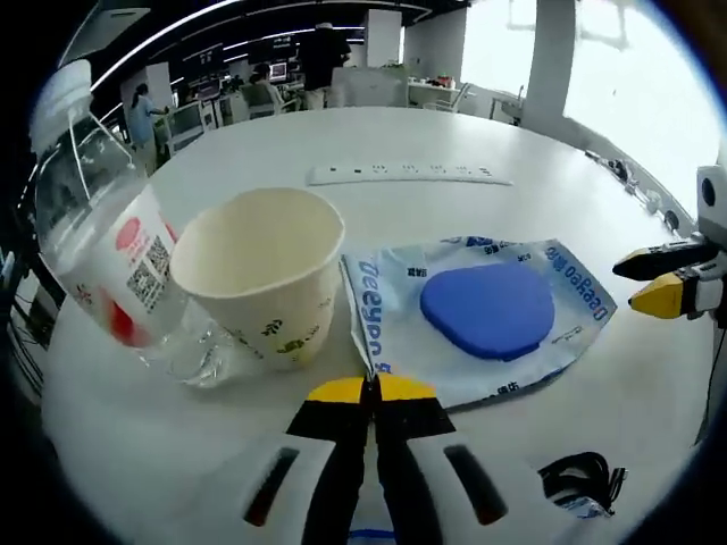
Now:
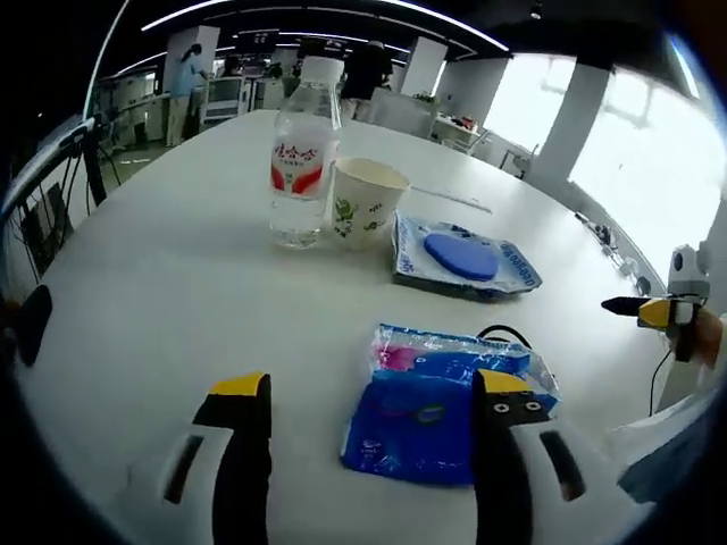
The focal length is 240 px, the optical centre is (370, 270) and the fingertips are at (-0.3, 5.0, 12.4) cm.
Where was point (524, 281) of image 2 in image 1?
[592, 313]
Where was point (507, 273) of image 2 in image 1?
[566, 307]
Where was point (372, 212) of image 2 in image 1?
[272, 336]
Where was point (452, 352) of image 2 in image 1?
out of view
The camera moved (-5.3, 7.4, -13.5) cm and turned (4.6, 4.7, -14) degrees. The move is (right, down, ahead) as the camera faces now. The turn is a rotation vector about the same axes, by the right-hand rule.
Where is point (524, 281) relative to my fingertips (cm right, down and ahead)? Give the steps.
Same point in image 1: (592, 313)
Lens distortion: too large to triangulate
Depth ≈ 27.6 cm
Right of the camera ≈ 20.7 cm
Down from the camera ≈ 1.4 cm
From the fingertips = (right, down, depth) − fingertips = (20.7, 1.4, 27.6) − (-0.3, 5.0, 12.4) = (21.0, -3.6, 15.2) cm
Between the fingers? no
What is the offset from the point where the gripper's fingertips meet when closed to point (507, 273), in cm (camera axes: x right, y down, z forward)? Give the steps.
Same point in image 1: (566, 307)
Lens distortion: too large to triangulate
Depth ≈ 29.1 cm
Right of the camera ≈ 18.7 cm
Down from the camera ≈ 0.4 cm
From the fingertips = (right, down, depth) − fingertips = (18.7, 0.4, 29.1) − (-0.3, 5.0, 12.4) = (19.0, -4.6, 16.7) cm
Between the fingers? no
